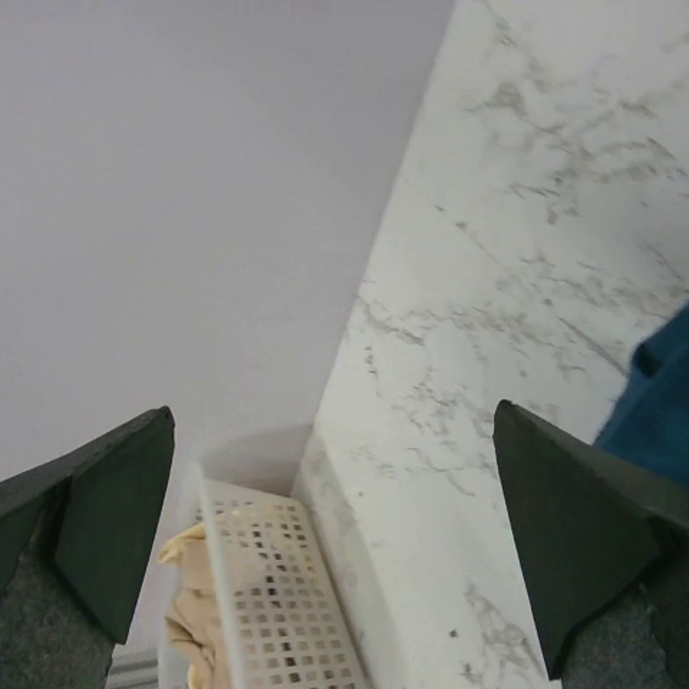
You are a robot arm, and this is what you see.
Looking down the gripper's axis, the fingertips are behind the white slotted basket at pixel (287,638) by 1.1 cm.
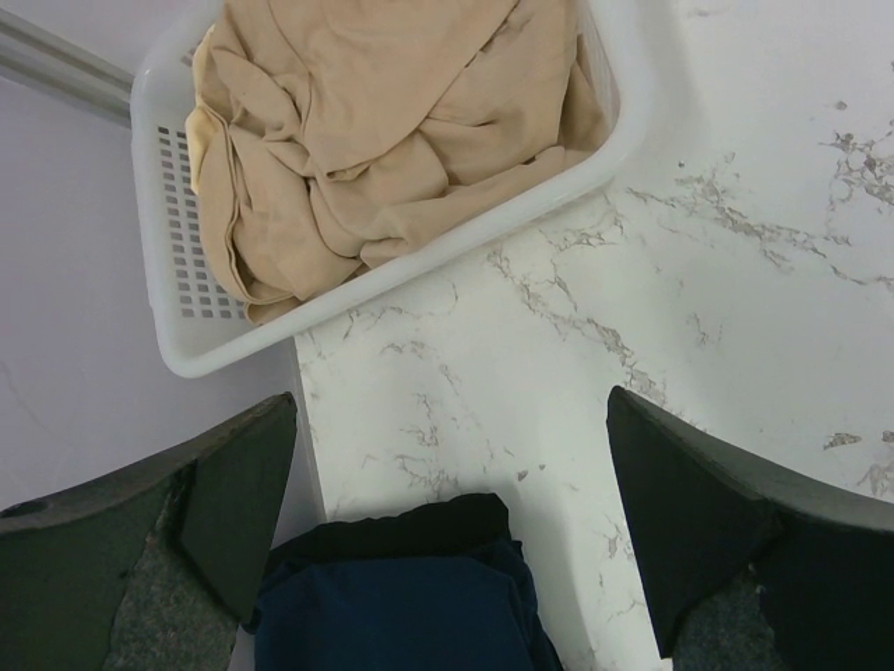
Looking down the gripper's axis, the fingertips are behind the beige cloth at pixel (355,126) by 24.9 cm.
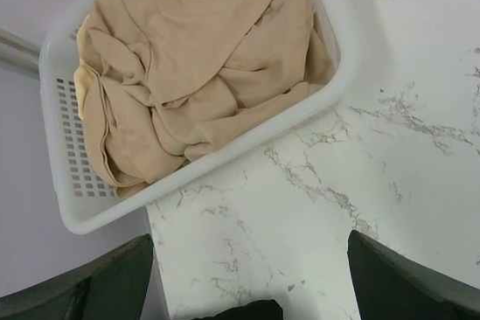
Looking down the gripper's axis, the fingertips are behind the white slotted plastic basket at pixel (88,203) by 16.8 cm.
